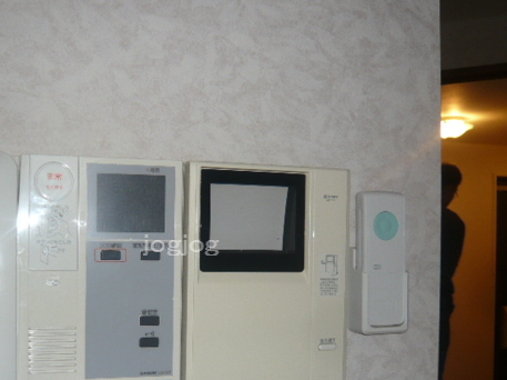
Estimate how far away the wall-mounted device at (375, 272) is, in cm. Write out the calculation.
Endpoints: (378, 191), (377, 334)
Actual size: about 13.7 cm
Size in the image = sqrt((378 - 377)^2 + (334 - 191)^2) = 143 px
Focal length: about 570 px
Distance from the camera = focal length * actual size / size in the image = 570 * 13.7 / 143 = 54.6 cm
